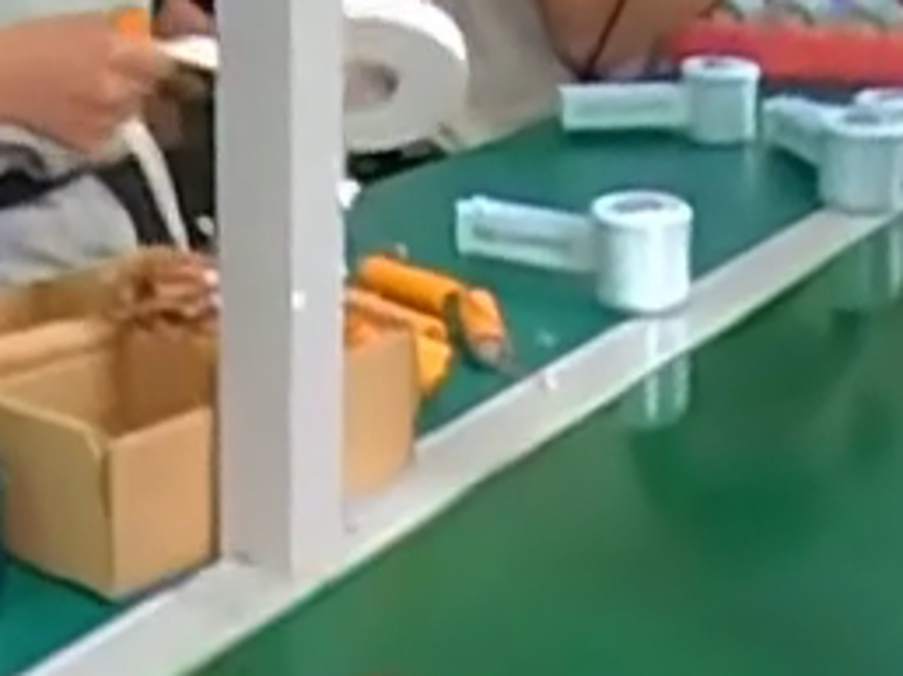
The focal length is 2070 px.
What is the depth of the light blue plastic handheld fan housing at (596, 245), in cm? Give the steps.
Edge pixels: (457, 249), (692, 249)
Real span ≈ 14.2 cm
Apparent span = 692 − 457 = 235 px
Depth = focal length × real span / apparent span = 2070 × 14.2 / 235 = 125.1 cm
